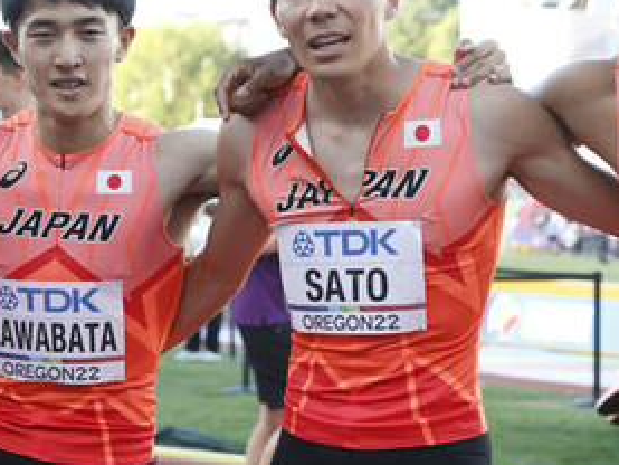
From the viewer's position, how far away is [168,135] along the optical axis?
3976mm

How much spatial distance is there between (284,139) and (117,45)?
21.1 inches

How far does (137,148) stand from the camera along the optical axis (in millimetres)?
3932

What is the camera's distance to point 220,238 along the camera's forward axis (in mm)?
3919

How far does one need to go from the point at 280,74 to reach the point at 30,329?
84 centimetres

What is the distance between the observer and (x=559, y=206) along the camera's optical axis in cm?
369

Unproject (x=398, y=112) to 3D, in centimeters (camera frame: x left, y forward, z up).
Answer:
(-20, 366, 27)

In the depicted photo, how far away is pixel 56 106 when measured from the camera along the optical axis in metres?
3.81

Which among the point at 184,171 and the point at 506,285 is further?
the point at 506,285

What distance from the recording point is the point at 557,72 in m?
3.67

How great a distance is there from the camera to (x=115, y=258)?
382cm

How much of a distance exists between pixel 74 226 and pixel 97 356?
0.31m

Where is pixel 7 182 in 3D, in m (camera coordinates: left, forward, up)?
(0.73, 3.88, 0.12)

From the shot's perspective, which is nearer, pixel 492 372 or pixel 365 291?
pixel 365 291

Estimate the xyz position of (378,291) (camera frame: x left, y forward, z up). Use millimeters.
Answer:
(-151, 3515, -129)

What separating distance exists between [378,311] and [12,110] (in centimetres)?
358

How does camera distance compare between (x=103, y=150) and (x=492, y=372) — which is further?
(x=492, y=372)

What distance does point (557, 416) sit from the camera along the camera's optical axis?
530 inches

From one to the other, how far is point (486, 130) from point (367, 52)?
1.05 feet

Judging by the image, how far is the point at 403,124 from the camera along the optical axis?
3645 mm

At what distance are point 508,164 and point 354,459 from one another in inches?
29.3
